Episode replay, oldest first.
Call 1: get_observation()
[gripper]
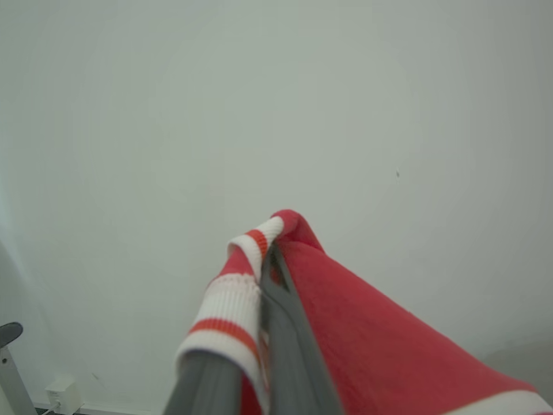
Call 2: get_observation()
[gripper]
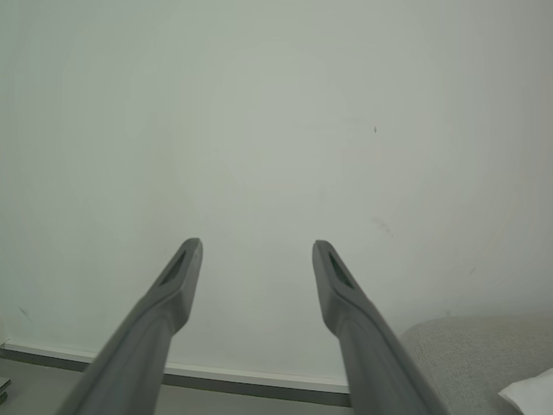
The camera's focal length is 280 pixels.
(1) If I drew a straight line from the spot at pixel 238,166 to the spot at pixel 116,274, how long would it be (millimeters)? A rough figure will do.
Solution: 388
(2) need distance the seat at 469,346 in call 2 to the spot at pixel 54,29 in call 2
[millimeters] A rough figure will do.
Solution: 830
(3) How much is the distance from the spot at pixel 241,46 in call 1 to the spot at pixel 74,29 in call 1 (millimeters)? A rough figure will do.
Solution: 397
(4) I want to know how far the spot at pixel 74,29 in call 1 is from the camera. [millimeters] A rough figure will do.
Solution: 597
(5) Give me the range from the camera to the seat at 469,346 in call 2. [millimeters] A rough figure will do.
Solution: 338
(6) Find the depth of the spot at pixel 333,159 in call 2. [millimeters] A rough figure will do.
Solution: 492
